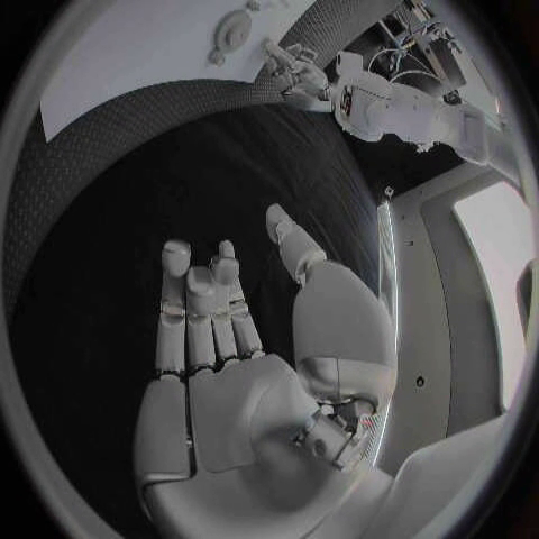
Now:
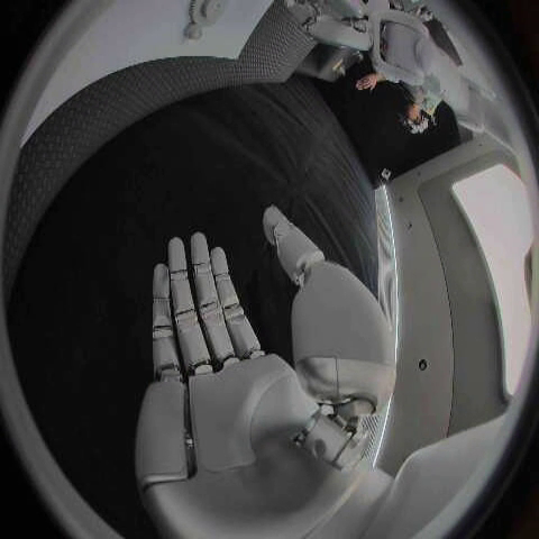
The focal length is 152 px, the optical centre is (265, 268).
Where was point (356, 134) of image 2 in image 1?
[361, 151]
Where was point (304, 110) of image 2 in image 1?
[311, 126]
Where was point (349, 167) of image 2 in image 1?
[353, 184]
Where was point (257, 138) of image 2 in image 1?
[266, 153]
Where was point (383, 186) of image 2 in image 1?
[385, 204]
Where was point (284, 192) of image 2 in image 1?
[290, 206]
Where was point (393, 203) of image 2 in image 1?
[395, 221]
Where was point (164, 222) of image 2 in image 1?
[177, 227]
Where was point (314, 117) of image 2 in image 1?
[321, 133]
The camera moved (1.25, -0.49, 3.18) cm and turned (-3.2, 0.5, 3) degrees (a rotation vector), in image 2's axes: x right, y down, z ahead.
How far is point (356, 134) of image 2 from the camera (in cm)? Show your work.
Match in image 1: (361, 151)
Lens distortion: too large to triangulate
Estimated depth ≈ 211.7 cm
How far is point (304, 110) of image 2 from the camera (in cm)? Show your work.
Match in image 1: (311, 126)
Lens distortion: too large to triangulate
Estimated depth ≈ 120.0 cm
